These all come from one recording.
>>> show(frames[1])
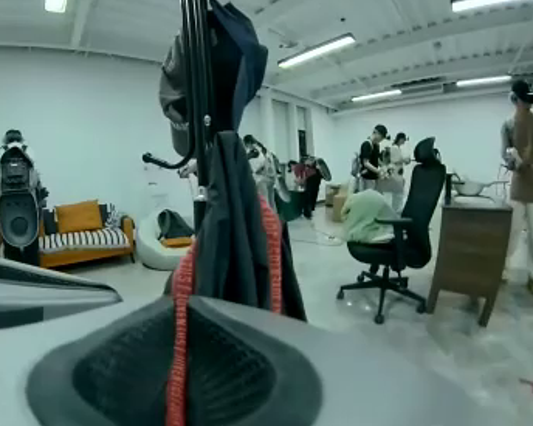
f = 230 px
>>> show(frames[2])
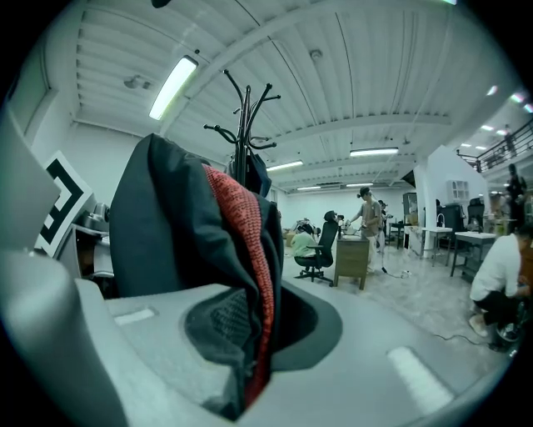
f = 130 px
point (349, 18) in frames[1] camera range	8.2 feet
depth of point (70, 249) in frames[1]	6.0 feet
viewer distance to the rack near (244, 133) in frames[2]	1.5 feet
